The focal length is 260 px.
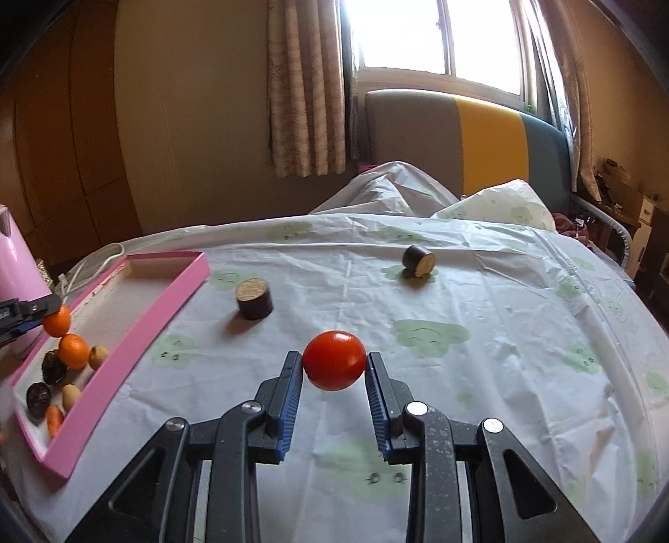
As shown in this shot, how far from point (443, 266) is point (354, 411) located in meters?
0.22

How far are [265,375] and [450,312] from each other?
179 millimetres

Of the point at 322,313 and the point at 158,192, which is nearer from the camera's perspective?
the point at 322,313

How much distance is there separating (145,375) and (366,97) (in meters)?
1.12

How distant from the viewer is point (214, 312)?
250mm

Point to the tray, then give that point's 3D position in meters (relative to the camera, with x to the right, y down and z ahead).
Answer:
[167, 301], at (-0.170, 0.010, 0.227)

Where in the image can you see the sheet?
(502,376)

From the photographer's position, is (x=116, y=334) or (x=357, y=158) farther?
(x=357, y=158)

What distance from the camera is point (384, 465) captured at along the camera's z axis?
125 millimetres

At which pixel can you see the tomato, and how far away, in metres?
(333, 360), 0.112 metres

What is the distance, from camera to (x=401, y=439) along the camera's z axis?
0.07 m

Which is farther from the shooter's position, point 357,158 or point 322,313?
point 357,158

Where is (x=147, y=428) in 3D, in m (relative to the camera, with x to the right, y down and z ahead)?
(-0.139, 0.103, 0.136)

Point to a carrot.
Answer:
(54, 420)

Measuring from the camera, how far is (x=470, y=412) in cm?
14.6

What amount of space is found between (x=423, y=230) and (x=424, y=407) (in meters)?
0.34

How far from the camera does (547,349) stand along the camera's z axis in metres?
0.18

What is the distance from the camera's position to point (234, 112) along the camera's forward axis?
3.179 ft

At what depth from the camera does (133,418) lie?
14.0 centimetres

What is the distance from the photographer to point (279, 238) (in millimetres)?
373

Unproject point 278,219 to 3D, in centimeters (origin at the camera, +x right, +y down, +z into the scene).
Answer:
(-8.6, -11.4, 39.1)
